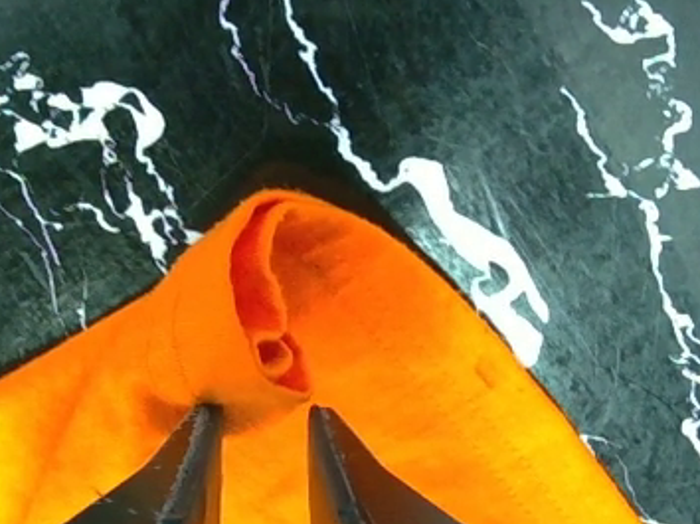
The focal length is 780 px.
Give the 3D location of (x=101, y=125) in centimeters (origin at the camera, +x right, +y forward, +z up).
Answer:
(-5.1, 15.6, 2.8)

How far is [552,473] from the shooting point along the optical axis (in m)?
0.175

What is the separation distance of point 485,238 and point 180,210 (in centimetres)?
6.4

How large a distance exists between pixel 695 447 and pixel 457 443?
2.09 inches

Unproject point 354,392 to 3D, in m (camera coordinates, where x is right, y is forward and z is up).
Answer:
(0.001, 0.171, -0.029)

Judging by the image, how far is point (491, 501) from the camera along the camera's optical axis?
0.582ft

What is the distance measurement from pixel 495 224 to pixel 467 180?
11 millimetres

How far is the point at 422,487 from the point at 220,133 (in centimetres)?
9.1

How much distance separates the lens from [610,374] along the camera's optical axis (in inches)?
6.82

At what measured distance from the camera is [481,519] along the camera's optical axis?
0.585 ft

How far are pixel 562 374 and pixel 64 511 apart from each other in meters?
0.118

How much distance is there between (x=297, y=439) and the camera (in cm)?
17.2

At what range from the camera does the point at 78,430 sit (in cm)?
16.8

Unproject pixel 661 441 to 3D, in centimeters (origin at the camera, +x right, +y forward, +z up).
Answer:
(6.9, 17.7, -4.0)

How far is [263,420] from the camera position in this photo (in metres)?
0.168

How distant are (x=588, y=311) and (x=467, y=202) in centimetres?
3.6

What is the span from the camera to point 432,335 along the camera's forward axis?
0.550 ft

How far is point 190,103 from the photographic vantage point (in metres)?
0.156
